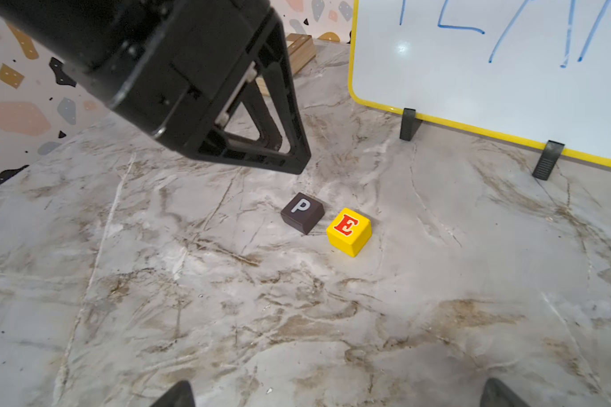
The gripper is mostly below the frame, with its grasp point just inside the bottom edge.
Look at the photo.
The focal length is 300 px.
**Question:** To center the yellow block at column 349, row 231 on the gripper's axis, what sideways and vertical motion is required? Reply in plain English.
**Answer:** Go 0.8 centimeters right and 3.0 centimeters down.

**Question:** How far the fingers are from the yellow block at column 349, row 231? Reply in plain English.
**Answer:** 16.4 centimeters, roughly.

